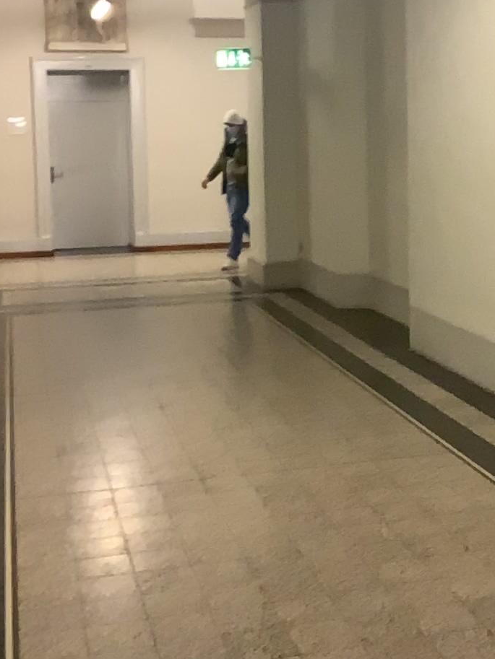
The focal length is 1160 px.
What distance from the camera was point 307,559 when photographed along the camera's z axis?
4.29 metres

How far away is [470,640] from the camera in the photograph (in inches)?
142

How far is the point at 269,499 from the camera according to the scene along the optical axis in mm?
4939

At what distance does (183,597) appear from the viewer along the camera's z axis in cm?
403

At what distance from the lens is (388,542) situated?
4.40 meters

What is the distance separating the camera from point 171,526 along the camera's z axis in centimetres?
469
